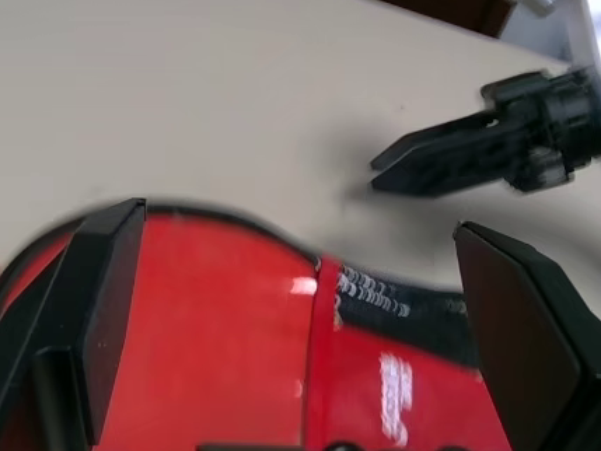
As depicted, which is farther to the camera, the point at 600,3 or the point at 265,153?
the point at 265,153

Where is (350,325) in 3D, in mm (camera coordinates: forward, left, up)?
(282, -25, -50)

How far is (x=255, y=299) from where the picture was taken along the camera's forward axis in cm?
28.5

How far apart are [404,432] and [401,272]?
0.127 m

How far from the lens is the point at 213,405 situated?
0.237 m

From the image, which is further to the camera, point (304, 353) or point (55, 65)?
point (55, 65)

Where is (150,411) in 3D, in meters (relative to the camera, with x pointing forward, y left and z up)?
(0.228, 0.062, -0.077)

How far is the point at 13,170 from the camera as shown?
326mm

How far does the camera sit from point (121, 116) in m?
0.394

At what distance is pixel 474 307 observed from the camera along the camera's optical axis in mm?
121

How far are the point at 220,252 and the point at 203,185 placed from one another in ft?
0.248

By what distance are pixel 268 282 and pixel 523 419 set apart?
20.4 cm

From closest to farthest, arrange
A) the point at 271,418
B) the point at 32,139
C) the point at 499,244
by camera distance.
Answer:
the point at 499,244, the point at 271,418, the point at 32,139

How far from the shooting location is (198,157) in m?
0.383

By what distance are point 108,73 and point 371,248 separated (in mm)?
252

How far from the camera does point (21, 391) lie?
70mm

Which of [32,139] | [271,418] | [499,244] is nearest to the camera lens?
[499,244]

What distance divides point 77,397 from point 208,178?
0.295 meters

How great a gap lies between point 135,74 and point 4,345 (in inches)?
15.78

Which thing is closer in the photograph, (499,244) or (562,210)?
(499,244)

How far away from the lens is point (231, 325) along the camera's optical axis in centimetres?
26.9

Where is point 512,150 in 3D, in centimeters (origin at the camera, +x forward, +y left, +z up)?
(30.0, -11.1, 4.0)

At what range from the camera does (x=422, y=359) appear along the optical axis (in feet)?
0.896
